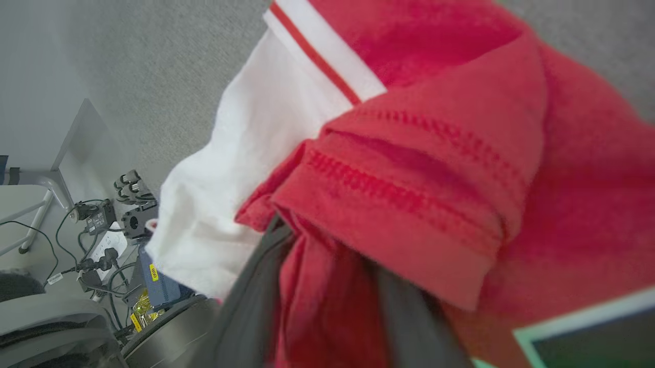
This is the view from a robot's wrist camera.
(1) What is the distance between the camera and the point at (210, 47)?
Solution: 0.126 m.
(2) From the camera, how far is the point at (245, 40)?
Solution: 0.118 m.
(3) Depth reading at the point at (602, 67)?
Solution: 0.071 m.
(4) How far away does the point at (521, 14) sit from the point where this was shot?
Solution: 0.078 m.
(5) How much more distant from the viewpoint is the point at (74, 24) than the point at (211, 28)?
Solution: 0.058 m.
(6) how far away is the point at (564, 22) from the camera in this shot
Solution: 0.074 m.
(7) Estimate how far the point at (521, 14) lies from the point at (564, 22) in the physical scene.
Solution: 0.013 m.
